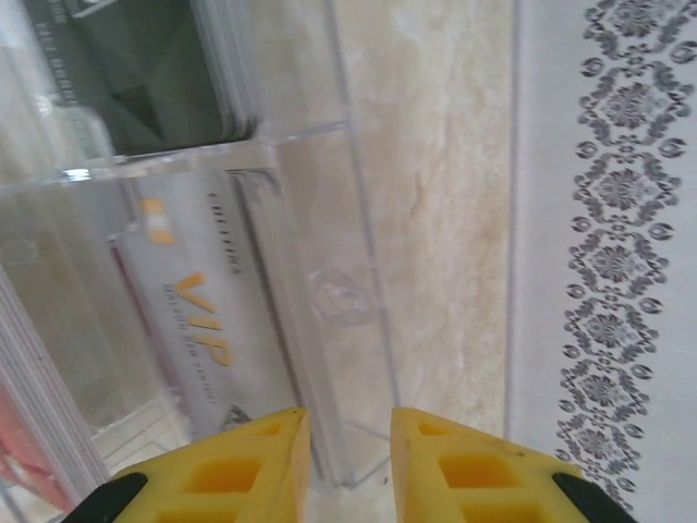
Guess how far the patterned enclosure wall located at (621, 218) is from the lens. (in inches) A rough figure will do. That's 13 inches.
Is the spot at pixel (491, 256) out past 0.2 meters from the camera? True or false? True
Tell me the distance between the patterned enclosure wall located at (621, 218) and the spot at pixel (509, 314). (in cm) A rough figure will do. Best guess: 12 centimeters.
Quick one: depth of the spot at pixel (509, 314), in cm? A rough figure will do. That's 38 centimeters.
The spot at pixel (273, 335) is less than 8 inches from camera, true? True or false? True
